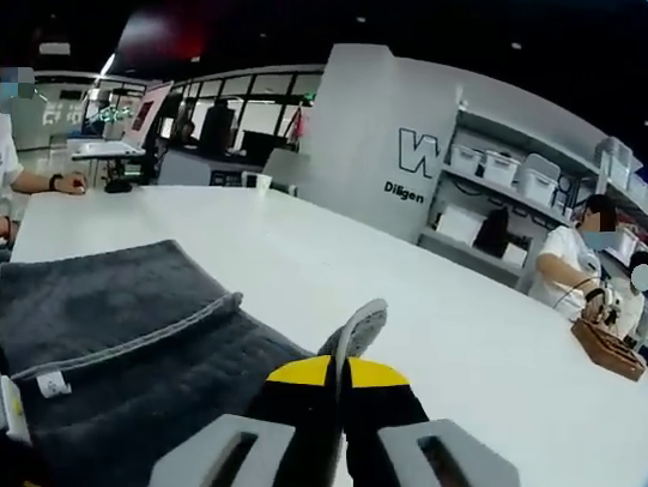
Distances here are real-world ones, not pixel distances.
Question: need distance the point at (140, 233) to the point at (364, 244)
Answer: Estimated: 615mm.

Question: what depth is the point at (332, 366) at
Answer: It's roughly 101mm from the lens.

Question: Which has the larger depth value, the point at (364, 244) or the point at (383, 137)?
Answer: I think the point at (383, 137).

